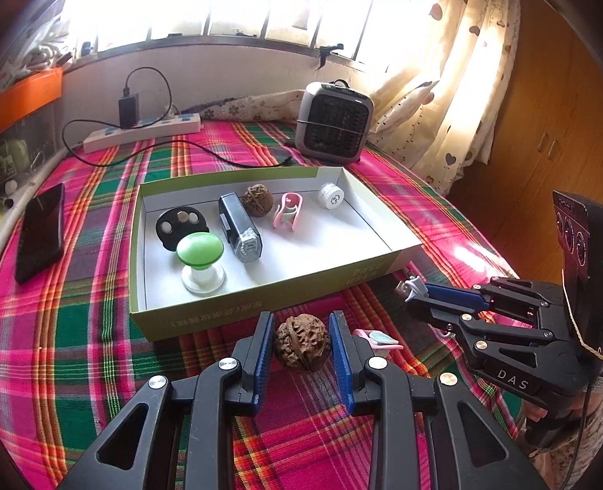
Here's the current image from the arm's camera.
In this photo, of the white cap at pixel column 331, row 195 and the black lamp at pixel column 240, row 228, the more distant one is the white cap.
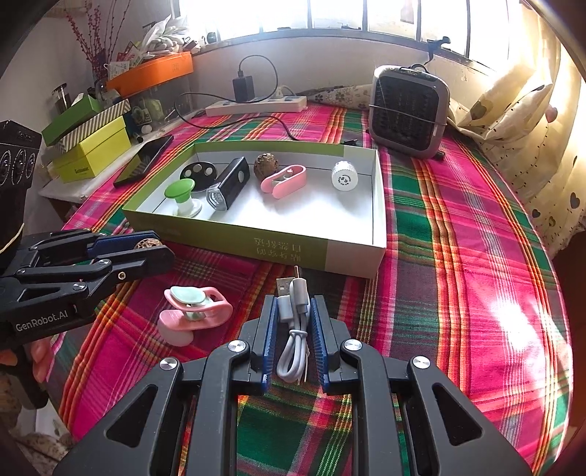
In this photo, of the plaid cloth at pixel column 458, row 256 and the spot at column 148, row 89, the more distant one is the spot at column 148, row 89.
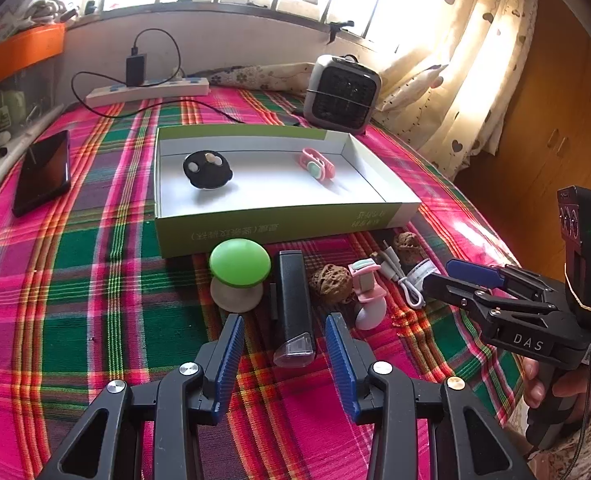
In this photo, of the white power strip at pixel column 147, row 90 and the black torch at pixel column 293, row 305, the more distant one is the white power strip.
